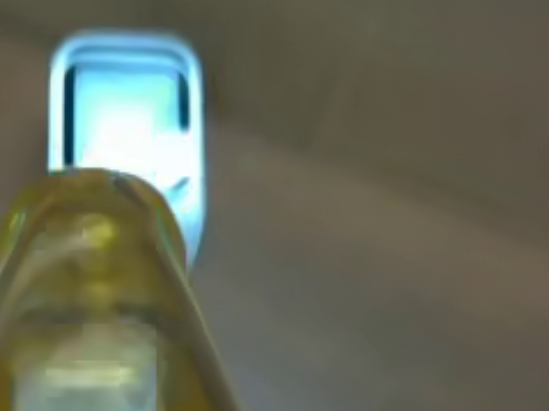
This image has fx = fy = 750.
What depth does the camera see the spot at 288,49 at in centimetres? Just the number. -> 50.8
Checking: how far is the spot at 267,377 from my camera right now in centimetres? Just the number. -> 44.0
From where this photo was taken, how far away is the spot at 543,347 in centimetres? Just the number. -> 50.0
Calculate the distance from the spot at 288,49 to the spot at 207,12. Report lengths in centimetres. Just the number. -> 5.8
